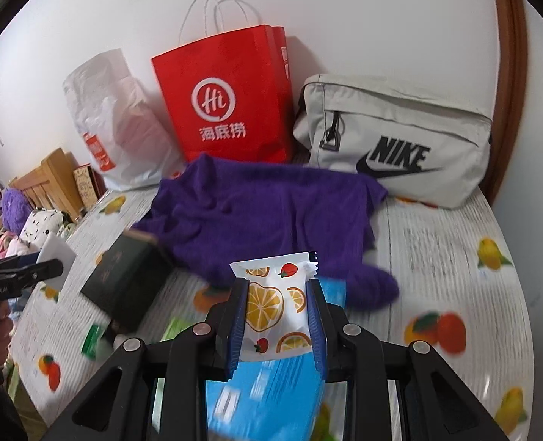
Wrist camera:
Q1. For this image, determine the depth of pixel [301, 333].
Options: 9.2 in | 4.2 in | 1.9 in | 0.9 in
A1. 4.2 in

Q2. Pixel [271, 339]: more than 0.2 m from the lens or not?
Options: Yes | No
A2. No

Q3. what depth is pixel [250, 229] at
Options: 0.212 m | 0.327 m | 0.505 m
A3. 0.327 m

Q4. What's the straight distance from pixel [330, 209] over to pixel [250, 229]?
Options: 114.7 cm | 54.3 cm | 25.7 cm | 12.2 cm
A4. 12.2 cm

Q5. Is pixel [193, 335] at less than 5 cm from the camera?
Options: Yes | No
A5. No

